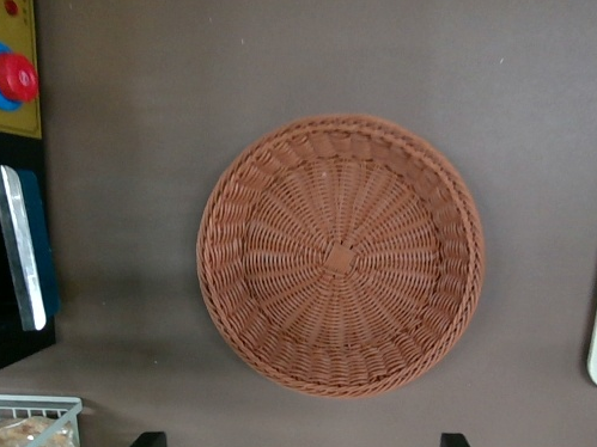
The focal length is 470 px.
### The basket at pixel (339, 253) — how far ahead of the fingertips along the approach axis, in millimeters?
361 millimeters

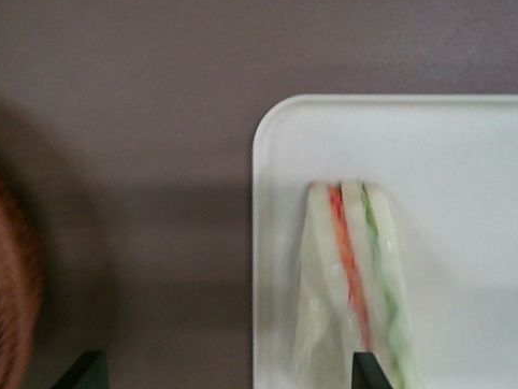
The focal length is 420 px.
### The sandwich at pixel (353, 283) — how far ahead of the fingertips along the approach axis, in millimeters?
93 millimeters

